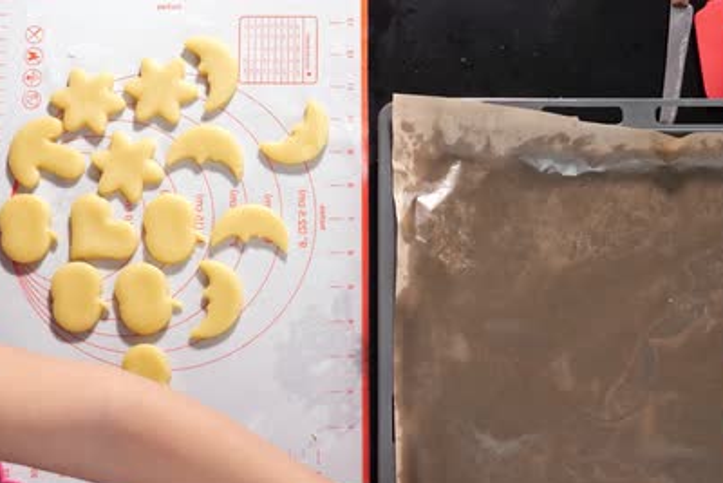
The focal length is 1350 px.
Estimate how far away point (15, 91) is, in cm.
110.4
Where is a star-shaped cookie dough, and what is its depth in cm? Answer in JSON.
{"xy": [87, 102], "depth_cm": 109.3}
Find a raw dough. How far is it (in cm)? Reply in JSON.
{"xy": [219, 301], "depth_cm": 106.8}
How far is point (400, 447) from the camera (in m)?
1.015
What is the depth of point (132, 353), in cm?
106.1
